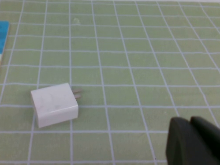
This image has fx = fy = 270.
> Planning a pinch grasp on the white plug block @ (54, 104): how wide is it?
~2.0 inches.
